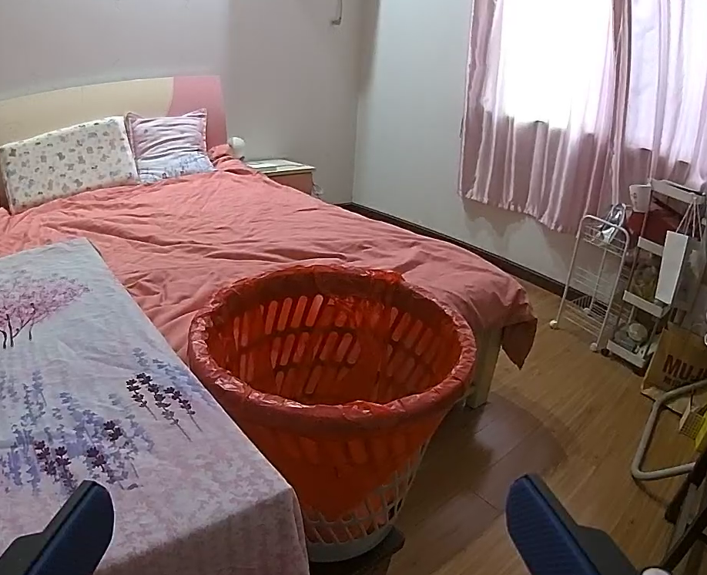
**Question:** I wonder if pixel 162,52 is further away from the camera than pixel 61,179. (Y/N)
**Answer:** Y

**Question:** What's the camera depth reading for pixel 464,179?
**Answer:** 2.60 metres

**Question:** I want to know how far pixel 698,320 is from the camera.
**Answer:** 1.42 metres

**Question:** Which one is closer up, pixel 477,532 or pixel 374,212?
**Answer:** pixel 477,532

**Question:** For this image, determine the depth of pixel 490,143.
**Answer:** 2.42 metres

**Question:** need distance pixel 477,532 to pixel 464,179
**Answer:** 2.04 metres

